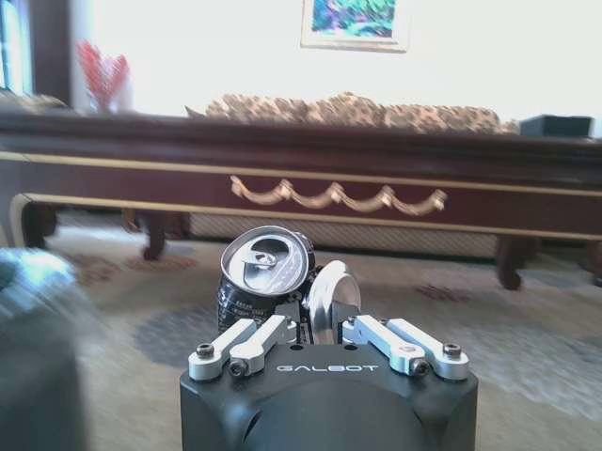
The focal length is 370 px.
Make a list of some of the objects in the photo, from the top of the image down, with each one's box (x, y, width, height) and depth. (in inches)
framed picture: [301, 0, 109, 53]; 104.5 in
red flower: [78, 41, 51, 67]; 107.8 in
patterned sofa: [186, 92, 332, 165]; 98.3 in
dark wooden coffee table: [0, 113, 602, 176]; 30.0 in
black box: [520, 115, 72, 22]; 35.9 in

